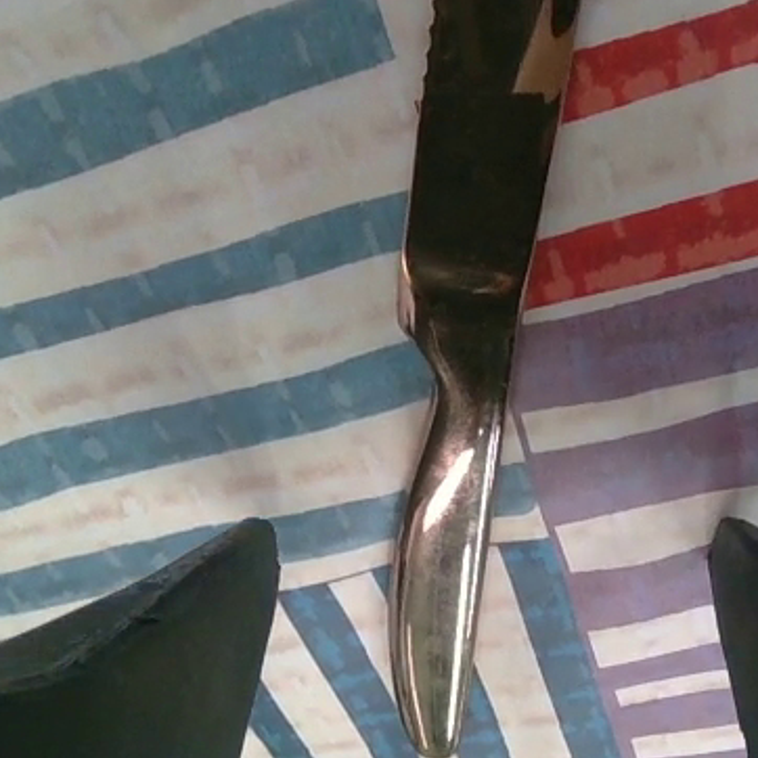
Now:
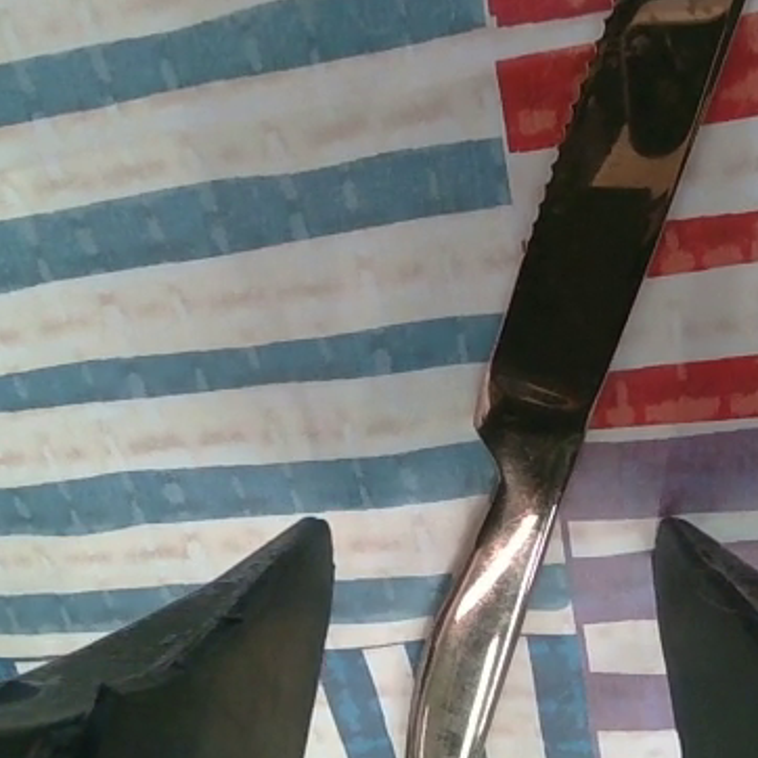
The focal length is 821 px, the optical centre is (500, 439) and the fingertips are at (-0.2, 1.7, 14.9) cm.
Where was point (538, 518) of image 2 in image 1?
[486, 416]
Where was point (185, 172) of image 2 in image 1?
[17, 78]
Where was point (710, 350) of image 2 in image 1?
[647, 198]
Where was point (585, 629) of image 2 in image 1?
[557, 530]
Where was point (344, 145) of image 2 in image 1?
[191, 16]
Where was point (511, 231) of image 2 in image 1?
[401, 91]
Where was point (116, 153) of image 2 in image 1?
out of view
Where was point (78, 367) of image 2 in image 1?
out of view
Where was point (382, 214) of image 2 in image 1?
[251, 95]
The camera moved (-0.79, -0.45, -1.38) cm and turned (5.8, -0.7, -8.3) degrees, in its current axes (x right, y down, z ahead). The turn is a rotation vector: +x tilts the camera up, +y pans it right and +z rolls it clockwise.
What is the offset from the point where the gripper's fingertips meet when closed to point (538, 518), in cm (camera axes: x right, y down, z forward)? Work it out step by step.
In image 1: (486, 416)
Lens distortion: small
Corrected for the turn = (486, 416) rotated by (-5.8, 0.7, 8.3) degrees = (493, 498)
Parallax in x = 493 - 538 = -45 px
Pixels from centre = 493 - 500 = -7 px
Depth = (focal length * move right - pixels from centre * move ahead) / parallax = (821 * (-0.79) - (-7) * (-1.38)) / (-45) = (-648.59 - 9.66) / (-45) = -658.25 / (-45) = 14.6 cm
Right of the camera = (x - centre x) * depth / focal length = (538 - 500) * 14.6 / 821 = 0.7 cm
Down from the camera = (y - centre y) * depth / focal length = (518 - 439) * 14.6 / 821 = 1.4 cm
Offset = (right, down, depth) - fingertips = (0.7, 1.4, 14.6) - (-0.2, 1.7, 14.9) = (0.9, -0.3, -0.3) cm
Would the fingertips close on that exact spot? yes
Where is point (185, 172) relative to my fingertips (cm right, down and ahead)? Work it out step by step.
In image 1: (17, 78)
Lens distortion: small
Corrected for the turn = (17, 78) rotated by (-5.8, 0.7, 8.3) degrees = (98, 114)
Parallax in x = 98 - 185 = -87 px
Pixels from centre = 98 - 500 = -402 px
Depth = (focal length * move right - pixels from centre * move ahead) / parallax = (821 * (-0.79) - (-402) * (-1.38)) / (-87) = (-648.59 - 554.76) / (-87) = -1203.35 / (-87) = 13.8 cm
Right of the camera = (x - centre x) * depth / focal length = (185 - 500) * 13.8 / 821 = -5.3 cm
Down from the camera = (y - centre y) * depth / focal length = (172 - 439) * 13.8 / 821 = -4.5 cm
Offset = (right, down, depth) - fingertips = (-5.3, -4.5, 13.8) - (-0.2, 1.7, 14.9) = (-5.1, -6.2, -1.1) cm
Would the fingertips close on that exact spot? no
